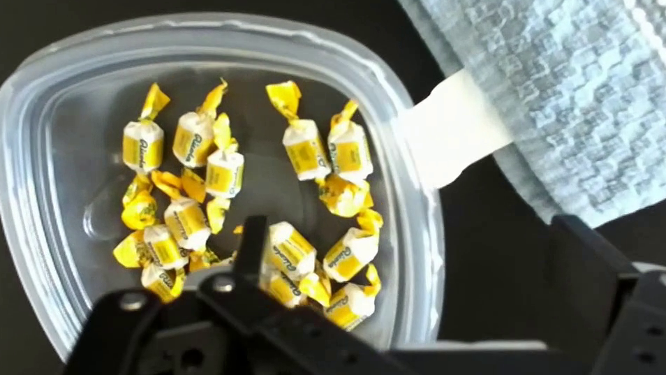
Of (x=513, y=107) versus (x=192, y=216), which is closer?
(x=513, y=107)

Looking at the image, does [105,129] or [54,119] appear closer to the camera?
[54,119]

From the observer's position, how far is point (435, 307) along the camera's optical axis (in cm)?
20.7

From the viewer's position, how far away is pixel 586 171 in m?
0.197

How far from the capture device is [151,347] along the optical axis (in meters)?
0.098

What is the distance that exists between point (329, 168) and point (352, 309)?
66mm

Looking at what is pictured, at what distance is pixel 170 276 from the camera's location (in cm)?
25.3

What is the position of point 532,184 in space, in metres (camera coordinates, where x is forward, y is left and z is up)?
(0.208, -0.080, 0.001)

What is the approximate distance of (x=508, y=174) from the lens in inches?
8.26

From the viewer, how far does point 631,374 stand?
8.0 cm

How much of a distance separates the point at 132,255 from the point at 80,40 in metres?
0.113

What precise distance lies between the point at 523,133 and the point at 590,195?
0.036m

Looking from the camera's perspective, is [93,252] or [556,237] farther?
[93,252]

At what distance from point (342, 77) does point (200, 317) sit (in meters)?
0.100

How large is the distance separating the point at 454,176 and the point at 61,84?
0.510 feet

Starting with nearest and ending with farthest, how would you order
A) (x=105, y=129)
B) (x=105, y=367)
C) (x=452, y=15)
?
(x=105, y=367) → (x=452, y=15) → (x=105, y=129)

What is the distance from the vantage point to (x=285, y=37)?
6.69 inches

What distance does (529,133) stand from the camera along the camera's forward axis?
0.645 ft

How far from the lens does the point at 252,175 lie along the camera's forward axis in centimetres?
23.3

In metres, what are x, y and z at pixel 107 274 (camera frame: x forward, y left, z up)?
(0.241, 0.108, -0.042)

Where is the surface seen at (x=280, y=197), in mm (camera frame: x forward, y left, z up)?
(233, 24, -4)

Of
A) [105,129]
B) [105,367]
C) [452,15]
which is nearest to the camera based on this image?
[105,367]

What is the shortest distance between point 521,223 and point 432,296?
0.050 m
